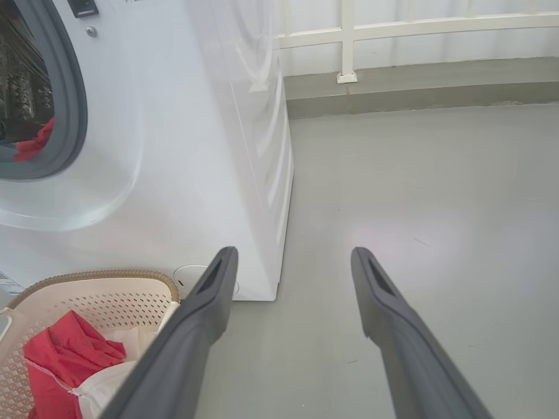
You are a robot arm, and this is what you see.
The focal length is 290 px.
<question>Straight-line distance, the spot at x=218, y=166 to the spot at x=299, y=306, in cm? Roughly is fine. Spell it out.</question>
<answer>Twenty-eight centimetres.</answer>
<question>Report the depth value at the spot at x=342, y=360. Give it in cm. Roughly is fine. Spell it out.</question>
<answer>Thirty-eight centimetres.</answer>
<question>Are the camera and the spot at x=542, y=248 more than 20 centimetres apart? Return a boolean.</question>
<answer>True</answer>
